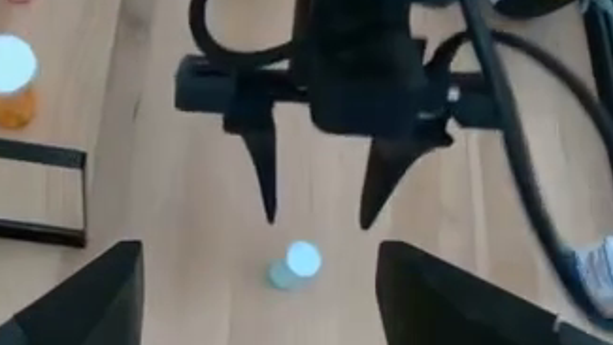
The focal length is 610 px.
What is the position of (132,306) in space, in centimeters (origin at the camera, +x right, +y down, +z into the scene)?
(-2.7, 2.1, 9.3)

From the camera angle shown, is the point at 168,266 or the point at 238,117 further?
the point at 168,266

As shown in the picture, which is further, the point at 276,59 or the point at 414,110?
the point at 276,59

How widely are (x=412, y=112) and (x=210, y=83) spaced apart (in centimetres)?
10.3

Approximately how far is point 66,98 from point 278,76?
8.39 inches

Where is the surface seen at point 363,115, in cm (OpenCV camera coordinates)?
(2.5, -2.6, 29.4)

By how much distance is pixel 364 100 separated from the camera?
289 mm

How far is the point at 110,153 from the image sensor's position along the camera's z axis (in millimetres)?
502

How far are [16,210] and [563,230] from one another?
499 mm

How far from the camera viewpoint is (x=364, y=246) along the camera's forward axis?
21.72 inches

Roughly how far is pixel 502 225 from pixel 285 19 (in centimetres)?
28.6

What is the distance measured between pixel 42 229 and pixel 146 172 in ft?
0.36

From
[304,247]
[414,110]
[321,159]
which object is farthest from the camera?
[321,159]

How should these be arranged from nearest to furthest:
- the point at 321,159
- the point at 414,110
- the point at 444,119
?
the point at 414,110 → the point at 444,119 → the point at 321,159

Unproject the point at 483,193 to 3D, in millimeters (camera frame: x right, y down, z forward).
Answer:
(163, 20, 616)

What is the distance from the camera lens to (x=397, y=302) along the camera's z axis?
0.10 metres

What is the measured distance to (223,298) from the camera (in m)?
0.49

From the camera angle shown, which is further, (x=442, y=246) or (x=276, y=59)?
(x=442, y=246)

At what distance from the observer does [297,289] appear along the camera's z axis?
0.51m

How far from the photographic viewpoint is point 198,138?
1.758 feet

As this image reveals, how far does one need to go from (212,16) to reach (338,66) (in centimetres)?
33.7

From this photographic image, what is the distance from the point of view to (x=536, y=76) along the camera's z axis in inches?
27.43

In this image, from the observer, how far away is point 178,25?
57.2 cm
